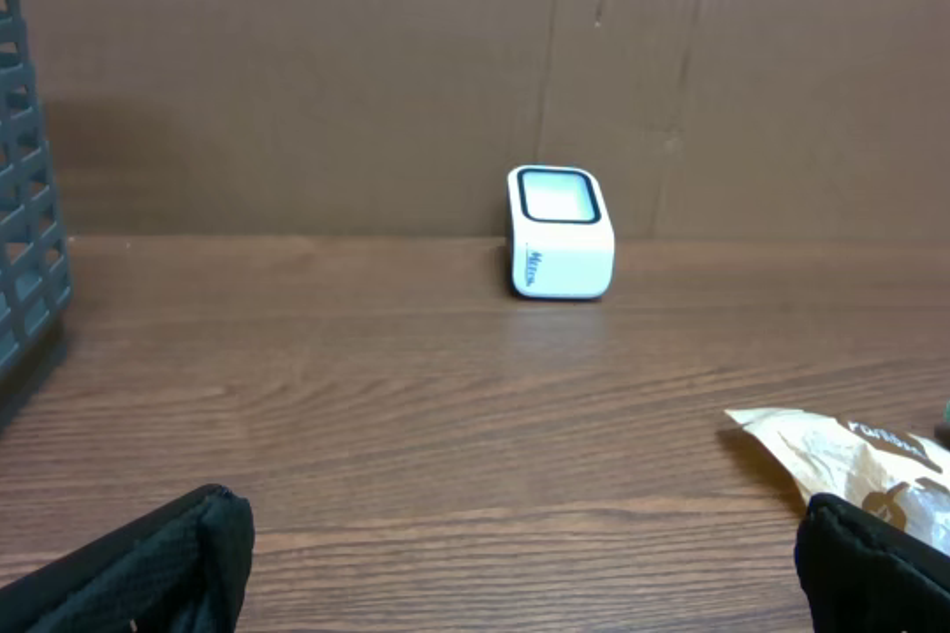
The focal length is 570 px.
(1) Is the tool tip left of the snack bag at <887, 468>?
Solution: Yes
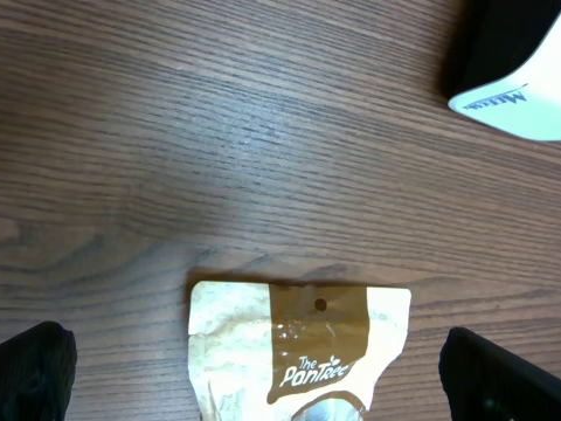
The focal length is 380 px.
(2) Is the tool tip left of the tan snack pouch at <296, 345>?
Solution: Yes
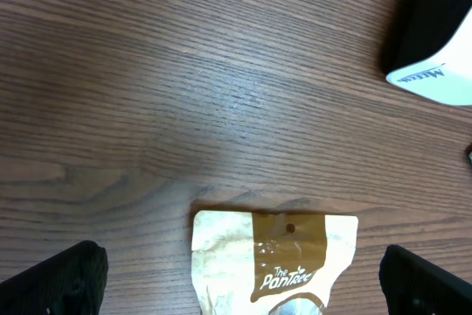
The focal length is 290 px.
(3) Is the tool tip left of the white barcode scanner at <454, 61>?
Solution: Yes
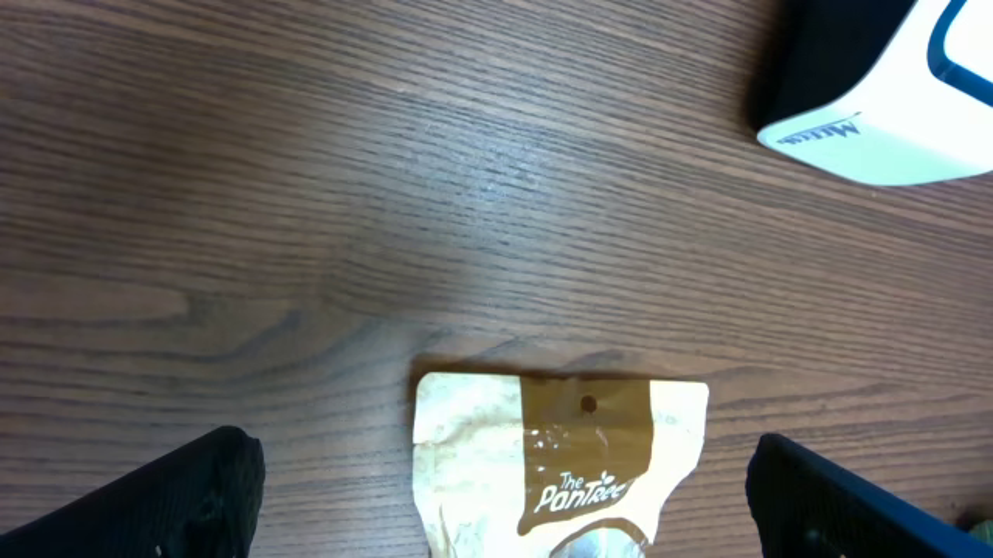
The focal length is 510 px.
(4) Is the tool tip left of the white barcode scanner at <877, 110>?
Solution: Yes
